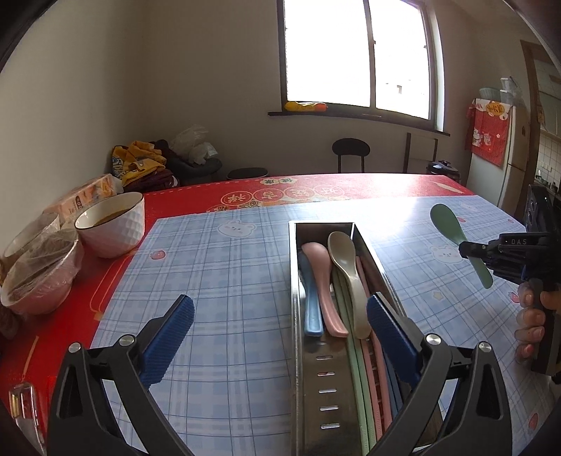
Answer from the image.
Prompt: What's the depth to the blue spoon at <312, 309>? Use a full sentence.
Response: The image puts the blue spoon at <312, 309> at a depth of 202 mm.

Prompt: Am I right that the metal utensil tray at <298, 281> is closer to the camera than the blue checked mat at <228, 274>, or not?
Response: Yes.

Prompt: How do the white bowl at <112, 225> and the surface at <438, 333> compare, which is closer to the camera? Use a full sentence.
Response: Between the white bowl at <112, 225> and the surface at <438, 333>, the one more in the foreground is the surface at <438, 333>.

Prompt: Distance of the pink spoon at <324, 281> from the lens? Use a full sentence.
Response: The range from the camera to the pink spoon at <324, 281> is 227 mm.

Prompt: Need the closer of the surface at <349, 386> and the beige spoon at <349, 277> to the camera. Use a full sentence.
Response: The nearer to the camera, of the surface at <349, 386> and the beige spoon at <349, 277>, is the surface at <349, 386>.

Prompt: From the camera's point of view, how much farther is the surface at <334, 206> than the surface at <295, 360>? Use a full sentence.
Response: The depth of the surface at <334, 206> exceeds that of the surface at <295, 360> by 303 mm.

